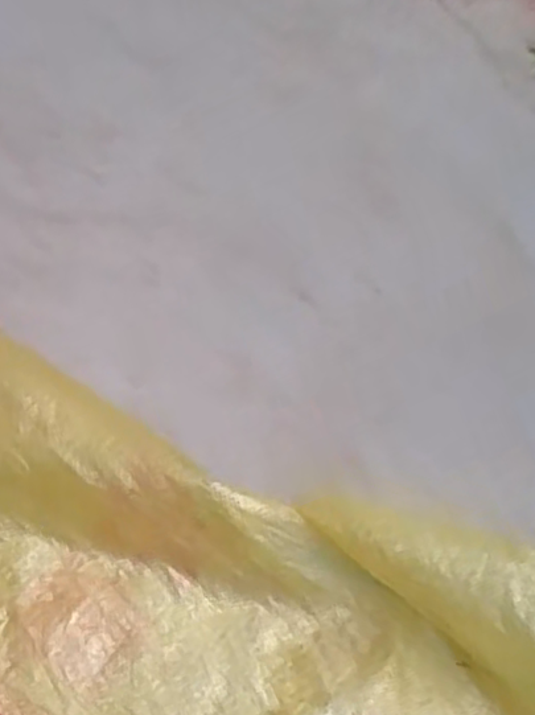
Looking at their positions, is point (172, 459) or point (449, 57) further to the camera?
point (449, 57)

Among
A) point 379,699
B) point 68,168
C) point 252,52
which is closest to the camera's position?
point 379,699

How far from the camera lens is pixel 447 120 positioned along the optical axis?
0.88m

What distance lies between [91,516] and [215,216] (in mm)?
325

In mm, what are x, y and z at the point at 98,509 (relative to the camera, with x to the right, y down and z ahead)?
(-124, 110, 585)

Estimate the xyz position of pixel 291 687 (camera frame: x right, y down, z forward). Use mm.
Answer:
(18, 234, 562)

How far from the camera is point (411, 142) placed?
2.784 ft

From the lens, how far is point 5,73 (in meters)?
0.94

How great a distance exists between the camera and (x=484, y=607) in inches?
20.97

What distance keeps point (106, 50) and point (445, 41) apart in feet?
1.16

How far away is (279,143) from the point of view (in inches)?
32.59

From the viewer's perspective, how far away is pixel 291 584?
586 millimetres

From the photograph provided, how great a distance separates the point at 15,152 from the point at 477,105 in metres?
0.45

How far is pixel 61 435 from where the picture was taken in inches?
22.97

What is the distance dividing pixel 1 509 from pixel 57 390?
0.10m

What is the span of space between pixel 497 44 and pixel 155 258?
1.468ft

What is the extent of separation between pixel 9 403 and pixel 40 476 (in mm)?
60

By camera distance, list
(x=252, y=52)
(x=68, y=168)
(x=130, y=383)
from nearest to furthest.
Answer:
(x=130, y=383), (x=68, y=168), (x=252, y=52)

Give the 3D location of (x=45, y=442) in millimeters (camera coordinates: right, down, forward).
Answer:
(-162, 61, 586)

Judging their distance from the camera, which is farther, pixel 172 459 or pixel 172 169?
pixel 172 169

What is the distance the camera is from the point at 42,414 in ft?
1.96

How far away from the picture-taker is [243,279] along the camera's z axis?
2.497 feet
